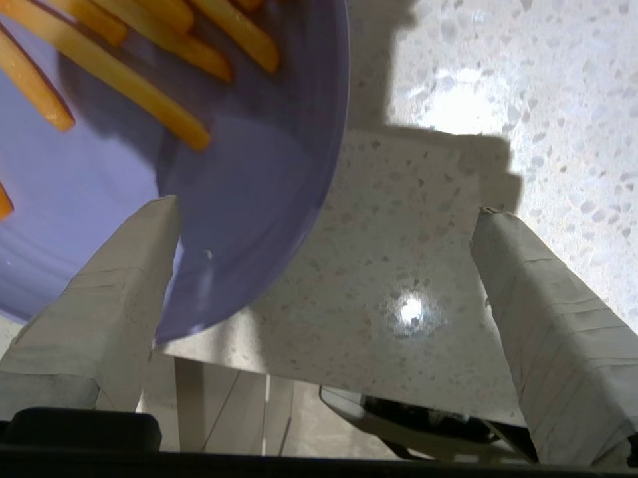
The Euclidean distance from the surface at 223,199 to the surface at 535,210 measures 109mm.
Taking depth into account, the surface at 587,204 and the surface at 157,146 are 150mm apart.
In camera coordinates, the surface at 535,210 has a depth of 149mm.
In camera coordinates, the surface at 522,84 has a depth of 134mm.
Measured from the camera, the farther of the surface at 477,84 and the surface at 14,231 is the surface at 14,231.
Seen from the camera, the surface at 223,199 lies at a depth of 157mm.
